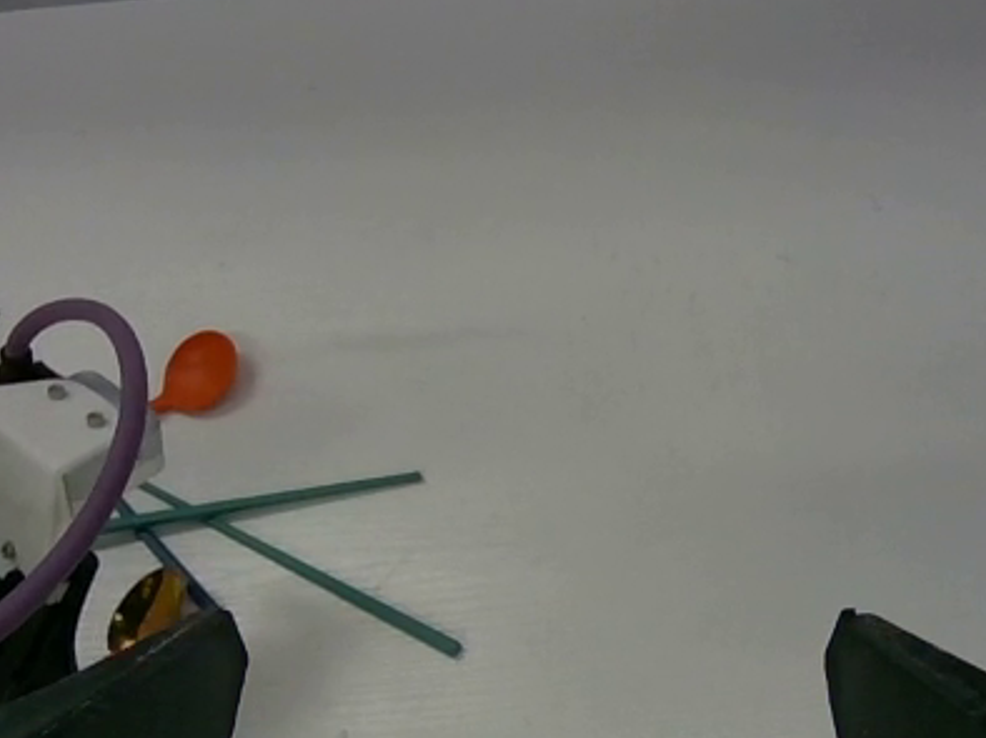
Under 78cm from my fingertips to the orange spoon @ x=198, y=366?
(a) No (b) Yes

b

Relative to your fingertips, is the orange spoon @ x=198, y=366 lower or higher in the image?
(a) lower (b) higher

b

